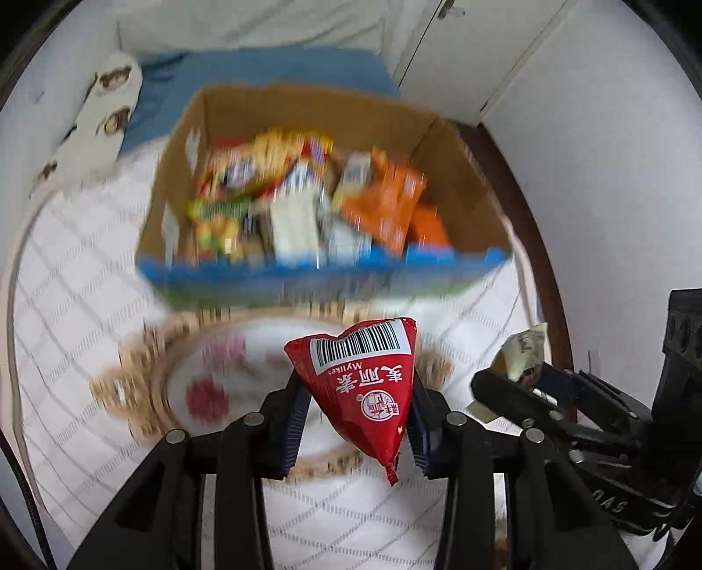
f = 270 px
The open cardboard box @ (465, 193) lies at roughly 29.9 cm from the camera.
The camera is separated from the red triangular snack packet @ (362, 386) by 8.9 cm.
A straight line from the spot at pixel (470, 152) to the red triangular snack packet @ (362, 386) would be 214.8 cm long.
